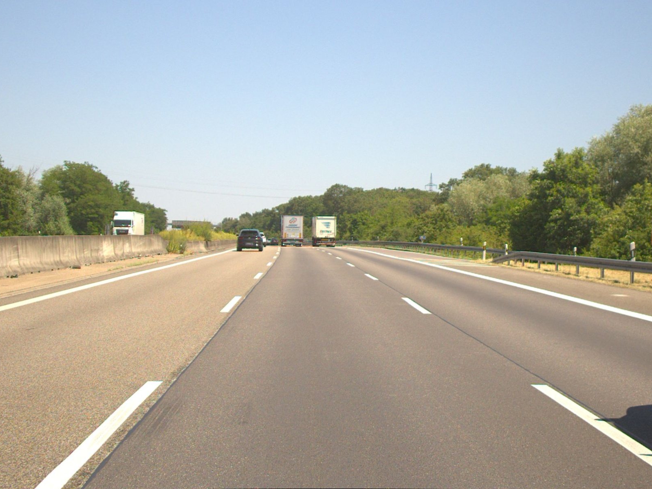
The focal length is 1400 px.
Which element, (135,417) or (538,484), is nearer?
(538,484)

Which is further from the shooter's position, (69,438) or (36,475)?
(69,438)

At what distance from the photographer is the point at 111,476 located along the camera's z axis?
839 cm

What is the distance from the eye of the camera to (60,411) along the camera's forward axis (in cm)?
1115

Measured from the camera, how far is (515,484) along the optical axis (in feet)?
27.2

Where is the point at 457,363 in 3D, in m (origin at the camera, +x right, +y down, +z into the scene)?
(1.48, 1.33, 15.76)

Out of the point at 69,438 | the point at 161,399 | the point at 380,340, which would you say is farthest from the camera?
the point at 380,340

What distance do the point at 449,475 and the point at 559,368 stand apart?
6856 mm

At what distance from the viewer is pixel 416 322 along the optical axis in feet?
73.2

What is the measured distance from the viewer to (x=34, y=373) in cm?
1402

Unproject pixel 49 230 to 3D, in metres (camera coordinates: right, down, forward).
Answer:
(-8.93, -0.43, 44.95)

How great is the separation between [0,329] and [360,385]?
25.2 ft

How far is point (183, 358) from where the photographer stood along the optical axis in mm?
15669

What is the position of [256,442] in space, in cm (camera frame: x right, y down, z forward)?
(-48, 137, 971)

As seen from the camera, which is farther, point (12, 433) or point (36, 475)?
point (12, 433)

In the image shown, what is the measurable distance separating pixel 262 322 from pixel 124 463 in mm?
12992

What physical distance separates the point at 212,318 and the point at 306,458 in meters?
13.6

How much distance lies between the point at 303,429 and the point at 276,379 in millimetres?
3414

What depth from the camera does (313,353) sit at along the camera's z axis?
55.0 ft

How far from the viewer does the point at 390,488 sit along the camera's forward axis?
322 inches

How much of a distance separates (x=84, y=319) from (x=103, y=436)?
12.0 meters

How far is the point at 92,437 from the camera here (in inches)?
388

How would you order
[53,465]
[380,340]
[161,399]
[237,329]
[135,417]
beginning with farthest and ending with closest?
[237,329] > [380,340] > [161,399] > [135,417] > [53,465]
